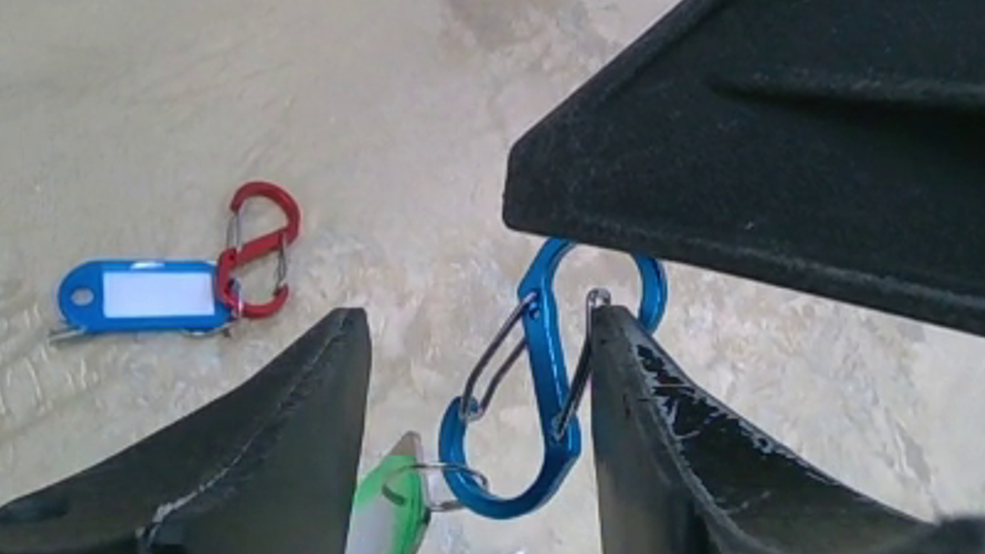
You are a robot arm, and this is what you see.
1. If the camera wanted to lean toward the blue tag @ (x=112, y=294), which way would it lean, right or left? Format: JSON
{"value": "left"}
2. Supposing the image were spun a quarter turn four times, would the red carabiner @ (x=269, y=244) lie to the right or left of the blue carabiner @ (x=538, y=306)? Format: JSON
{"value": "left"}
3. If the blue tag @ (x=112, y=294) tows the red carabiner @ (x=269, y=244) behind it, which way is the pair heading in the image, left or right? Format: JSON
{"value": "left"}
